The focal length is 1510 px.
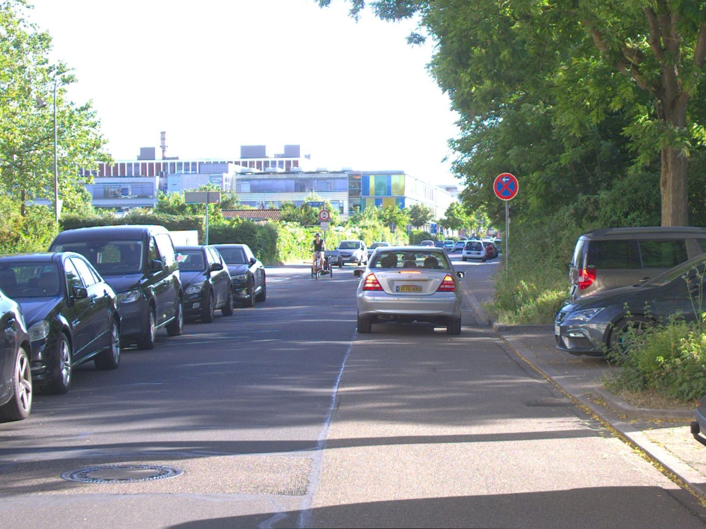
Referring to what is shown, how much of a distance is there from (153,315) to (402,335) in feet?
14.9

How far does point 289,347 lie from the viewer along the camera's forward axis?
70.4 feet

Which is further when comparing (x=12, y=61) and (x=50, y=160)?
(x=50, y=160)

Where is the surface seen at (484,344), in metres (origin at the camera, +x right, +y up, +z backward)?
(1.94, -1.18, -22.23)

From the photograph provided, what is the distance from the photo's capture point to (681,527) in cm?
827

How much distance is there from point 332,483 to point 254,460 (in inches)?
48.5

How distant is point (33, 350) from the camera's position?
43.5 ft

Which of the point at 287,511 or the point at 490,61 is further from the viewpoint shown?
the point at 490,61

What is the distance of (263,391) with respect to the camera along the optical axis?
1540cm

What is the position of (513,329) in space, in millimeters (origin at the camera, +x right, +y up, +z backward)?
(2684, -1090, -25212)

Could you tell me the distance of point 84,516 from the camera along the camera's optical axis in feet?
27.7

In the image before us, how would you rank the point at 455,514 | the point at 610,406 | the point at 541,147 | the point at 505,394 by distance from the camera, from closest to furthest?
the point at 455,514, the point at 610,406, the point at 505,394, the point at 541,147

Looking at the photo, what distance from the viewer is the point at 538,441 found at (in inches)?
460

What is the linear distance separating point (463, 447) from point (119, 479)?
9.45 ft

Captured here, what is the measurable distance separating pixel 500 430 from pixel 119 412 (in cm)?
361

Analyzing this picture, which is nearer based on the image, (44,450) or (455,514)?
(455,514)

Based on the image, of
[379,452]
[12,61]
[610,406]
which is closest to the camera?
[379,452]

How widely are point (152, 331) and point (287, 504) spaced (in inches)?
490

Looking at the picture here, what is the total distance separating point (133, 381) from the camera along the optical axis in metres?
16.9

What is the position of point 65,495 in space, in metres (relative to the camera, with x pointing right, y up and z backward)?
(-1.74, -1.39, -9.18)

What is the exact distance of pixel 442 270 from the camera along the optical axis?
77.0ft

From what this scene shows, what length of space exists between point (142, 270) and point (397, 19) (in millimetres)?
13120

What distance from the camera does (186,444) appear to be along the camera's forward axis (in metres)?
11.3
